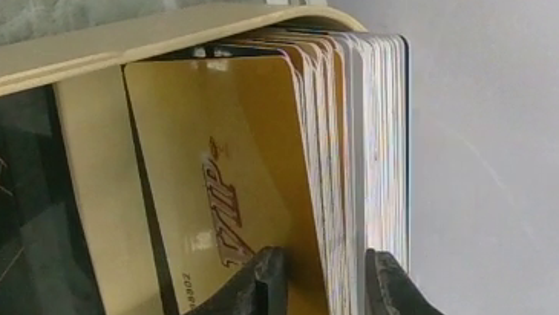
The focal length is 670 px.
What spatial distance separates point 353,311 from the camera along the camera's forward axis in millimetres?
161

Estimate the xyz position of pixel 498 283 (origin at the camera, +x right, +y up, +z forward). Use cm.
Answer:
(9.4, -5.4, 27.5)

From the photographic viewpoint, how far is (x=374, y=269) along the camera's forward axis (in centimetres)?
12.8

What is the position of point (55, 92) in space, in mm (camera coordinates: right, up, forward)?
(-51, 15, 161)

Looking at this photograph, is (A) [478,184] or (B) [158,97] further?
(A) [478,184]

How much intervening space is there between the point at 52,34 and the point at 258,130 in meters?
0.060

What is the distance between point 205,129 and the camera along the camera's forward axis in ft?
0.494

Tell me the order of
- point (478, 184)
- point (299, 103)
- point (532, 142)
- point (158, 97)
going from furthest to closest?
point (478, 184)
point (532, 142)
point (158, 97)
point (299, 103)

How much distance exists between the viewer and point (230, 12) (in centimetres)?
16.3

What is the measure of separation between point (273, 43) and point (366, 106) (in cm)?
2.5

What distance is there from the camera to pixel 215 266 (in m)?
0.165

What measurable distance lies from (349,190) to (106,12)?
0.252ft

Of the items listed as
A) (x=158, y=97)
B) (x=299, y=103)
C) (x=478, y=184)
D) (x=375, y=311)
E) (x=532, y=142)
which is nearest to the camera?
(x=375, y=311)

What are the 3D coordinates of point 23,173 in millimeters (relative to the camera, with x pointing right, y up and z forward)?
(-57, -4, 157)

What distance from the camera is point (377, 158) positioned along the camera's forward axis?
15.7 centimetres

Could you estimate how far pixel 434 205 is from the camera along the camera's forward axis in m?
0.282

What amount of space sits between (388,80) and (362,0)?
0.115 metres

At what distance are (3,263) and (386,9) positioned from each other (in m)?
0.164

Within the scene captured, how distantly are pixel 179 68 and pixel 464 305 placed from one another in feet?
0.664

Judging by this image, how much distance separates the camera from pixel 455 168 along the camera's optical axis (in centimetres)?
26.4

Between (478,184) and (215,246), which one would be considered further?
(478,184)

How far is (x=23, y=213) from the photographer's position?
159mm

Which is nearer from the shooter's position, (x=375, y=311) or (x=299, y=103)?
(x=375, y=311)
